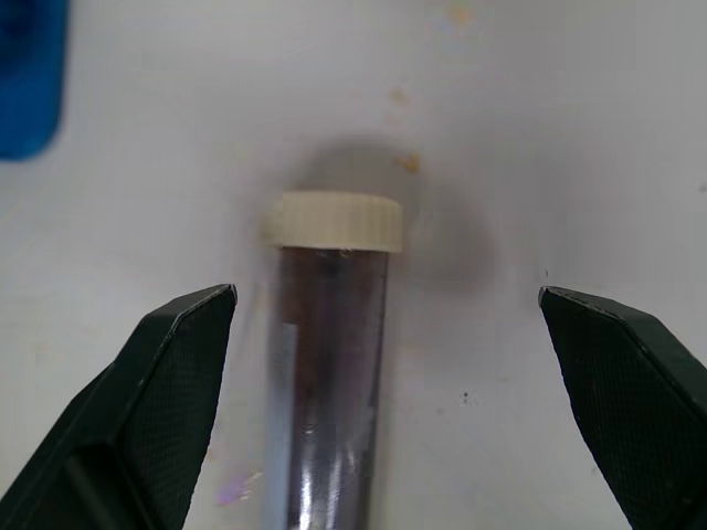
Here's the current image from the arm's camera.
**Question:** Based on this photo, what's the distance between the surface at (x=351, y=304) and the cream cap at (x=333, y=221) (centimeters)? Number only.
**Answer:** 2.1

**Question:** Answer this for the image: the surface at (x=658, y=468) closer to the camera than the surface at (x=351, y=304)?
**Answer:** yes

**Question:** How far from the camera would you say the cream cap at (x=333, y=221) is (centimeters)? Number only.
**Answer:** 9.7

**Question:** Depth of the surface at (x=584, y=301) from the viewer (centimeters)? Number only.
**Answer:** 8.5

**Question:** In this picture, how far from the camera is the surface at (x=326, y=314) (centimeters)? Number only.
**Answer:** 10.4

